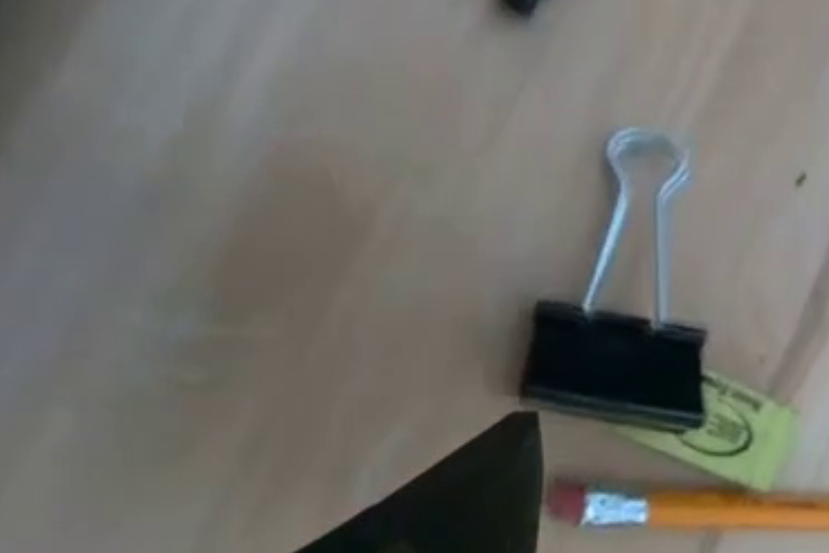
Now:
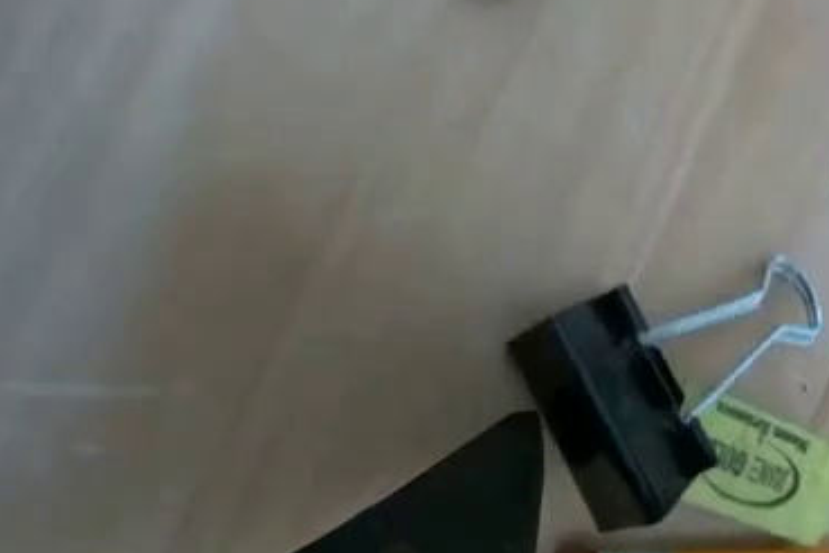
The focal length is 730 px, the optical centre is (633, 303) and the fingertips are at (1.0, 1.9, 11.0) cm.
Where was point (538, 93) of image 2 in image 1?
[546, 104]
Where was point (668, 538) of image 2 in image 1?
[641, 477]
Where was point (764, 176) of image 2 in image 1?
[732, 181]
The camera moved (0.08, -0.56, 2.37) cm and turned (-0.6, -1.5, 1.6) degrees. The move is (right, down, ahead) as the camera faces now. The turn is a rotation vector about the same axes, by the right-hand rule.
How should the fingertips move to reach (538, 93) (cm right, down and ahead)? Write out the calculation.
Match in image 1: (546, 104)
Lens distortion: small
With the camera's turn undone = (546, 104) rotated by (0.6, 1.5, -1.6) degrees = (559, 99)
Disparity in x = 559 − 538 = 21 px
Pixels from centre = 559 − 633 = -74 px
Depth = (focal length × move right − pixels from centre × move ahead) ÷ disparity = (730 × 0.08 − (-74) × 2.37) ÷ 21 = (58.4 − (-175.38)) ÷ 21 = 233.78 ÷ 21 = 11.1 cm
Right of the camera = (x − centre x) × depth ÷ focal length = (538 − 633) × 11.1 ÷ 730 = -1.4 cm
Down from the camera = (y − centre y) × depth ÷ focal length = (93 − 303) × 11.1 ÷ 730 = -3.2 cm
Offset = (right, down, depth) − fingertips = (-1.4, -3.2, 11.1) − (1.0, 1.9, 11.0) = (-2.4, -5.1, 0.1) cm
Is that point where the fingertips would close? no
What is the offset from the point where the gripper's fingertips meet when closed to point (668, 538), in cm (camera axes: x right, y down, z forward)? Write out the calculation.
Match in image 1: (641, 477)
Lens distortion: small
With the camera's turn undone = (641, 477) rotated by (0.6, 1.5, -1.6) degrees = (665, 469)
Disparity in y = 469 − 538 = -69 px
Pixels from centre = 469 − 303 = 166 px
Depth = (focal length × move down − pixels from centre × move ahead) ÷ disparity = (730 × (-0.56) − 166 × 2.37) ÷ (-69) = (-408.8 − 393.42) ÷ (-69) = -802.22 ÷ (-69) = 11.6 cm
Right of the camera = (x − centre x) × depth ÷ focal length = (668 − 633) × 11.6 ÷ 730 = 0.6 cm
Down from the camera = (y − centre y) × depth ÷ focal length = (538 − 303) × 11.6 ÷ 730 = 3.7 cm
Offset = (right, down, depth) − fingertips = (0.6, 3.7, 11.6) − (1.0, 1.9, 11.0) = (-0.4, 1.8, 0.6) cm
Is that point where the fingertips would close? no
